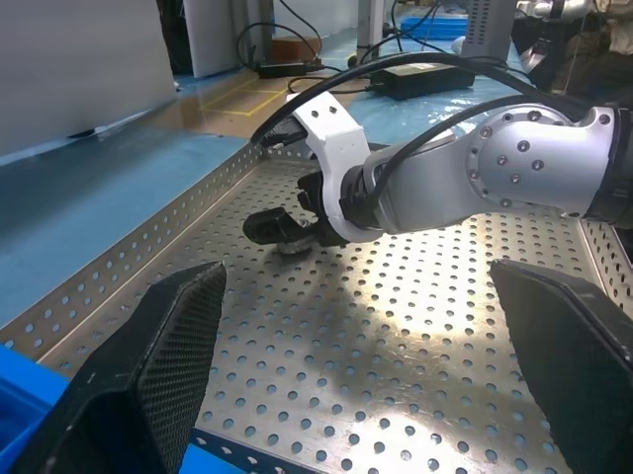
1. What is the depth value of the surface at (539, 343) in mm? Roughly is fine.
82
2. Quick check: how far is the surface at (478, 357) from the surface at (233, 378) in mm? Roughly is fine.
166
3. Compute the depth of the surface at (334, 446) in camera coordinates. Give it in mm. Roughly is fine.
220
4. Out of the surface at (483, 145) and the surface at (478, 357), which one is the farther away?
surface at (478, 357)
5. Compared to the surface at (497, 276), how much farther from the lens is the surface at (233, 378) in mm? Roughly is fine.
160
